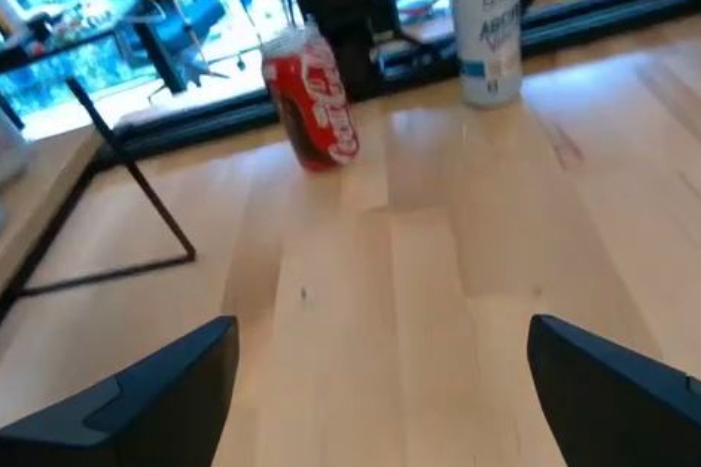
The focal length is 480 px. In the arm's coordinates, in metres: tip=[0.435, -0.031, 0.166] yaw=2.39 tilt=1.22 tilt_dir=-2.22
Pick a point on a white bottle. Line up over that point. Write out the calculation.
White bottle: pixel (491, 40)
Going straight down, the gripper lands: below the image
Offset right in the image ≈ 0.111 m
Offset up in the image ≈ 0.367 m
Image right, in the arm's axes = (cos(yaw), sin(yaw)) = (cos(2.39), sin(2.39)) = (-0.731, 0.683)
Image up, in the arm's axes = (-sin(yaw), cos(yaw)) = (-0.683, -0.731)
Move = offset right * image right + offset up * image up = 0.111 * (-0.731, 0.683) + 0.367 * (-0.683, -0.731) = (-0.332, -0.192) m
Goal = tip + move = (0.435, -0.031) + (-0.332, -0.192) = (0.103, -0.223) m
Distance to move = sqrt((-0.332)^2 + (-0.192)^2) = 0.384 m
Lined up before the move (within 0.02 m)? 0.384 >= 0.02, so no
